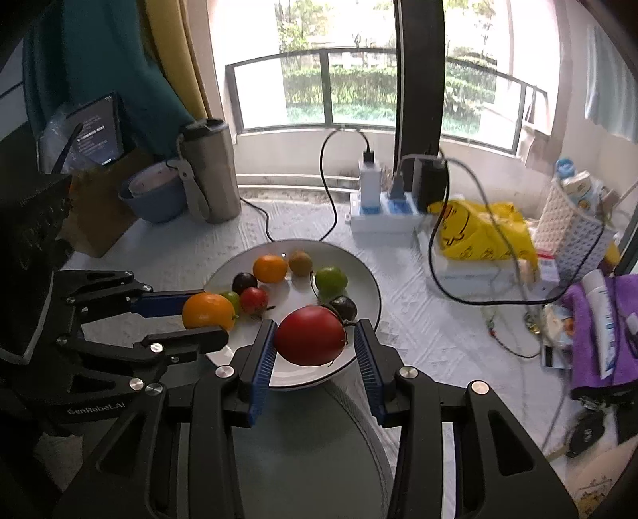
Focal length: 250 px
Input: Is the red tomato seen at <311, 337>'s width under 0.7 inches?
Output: Nope.
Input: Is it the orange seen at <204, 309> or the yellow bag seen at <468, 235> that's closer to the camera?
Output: orange
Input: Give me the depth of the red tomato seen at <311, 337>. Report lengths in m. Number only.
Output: 0.104
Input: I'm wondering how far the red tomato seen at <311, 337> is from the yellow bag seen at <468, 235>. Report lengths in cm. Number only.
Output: 21.6
